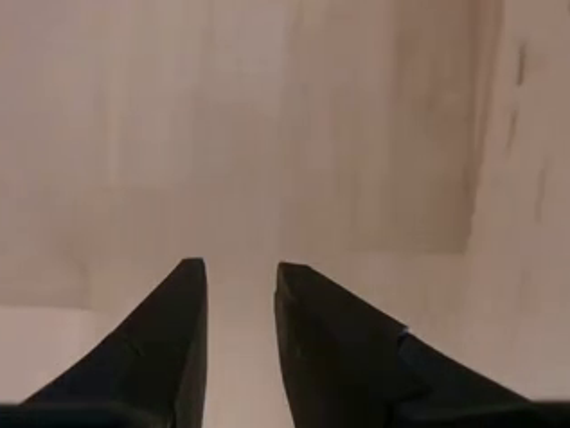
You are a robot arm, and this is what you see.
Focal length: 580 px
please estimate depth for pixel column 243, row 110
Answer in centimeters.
14.2
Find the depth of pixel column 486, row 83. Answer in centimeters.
14.5
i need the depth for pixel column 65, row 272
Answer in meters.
0.144
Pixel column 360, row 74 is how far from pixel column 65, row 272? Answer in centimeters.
8.8
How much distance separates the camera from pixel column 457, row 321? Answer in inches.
6.0
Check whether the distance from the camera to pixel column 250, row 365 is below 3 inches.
no
